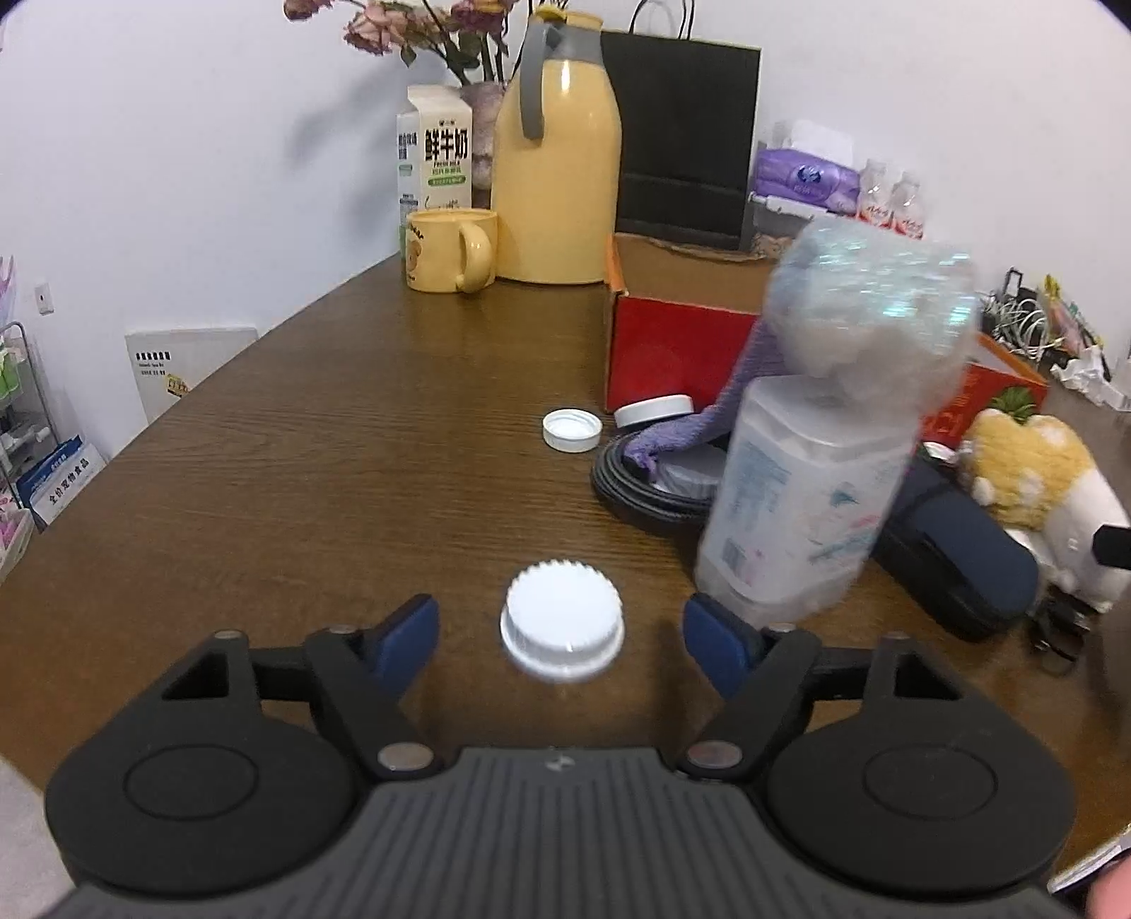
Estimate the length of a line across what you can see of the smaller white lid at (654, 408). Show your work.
Physical size ≈ 4.1 cm
Opposite edges: (614, 417), (692, 401)
Apparent size = √((692 - 614)² + (417 - 401)²) = 80 px
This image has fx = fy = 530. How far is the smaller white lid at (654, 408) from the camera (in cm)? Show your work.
Distance from the camera = focal length × physical size / apparent size = 530 × 4.1 / 80 = 27.2 cm
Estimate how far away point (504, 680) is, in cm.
15.7
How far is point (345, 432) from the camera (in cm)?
27.4
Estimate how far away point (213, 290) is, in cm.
81.5
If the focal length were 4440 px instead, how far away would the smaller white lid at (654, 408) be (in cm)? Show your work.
Distance from the camera = focal length × physical size / apparent size = 4440 × 4.1 / 80 = 227.6 cm
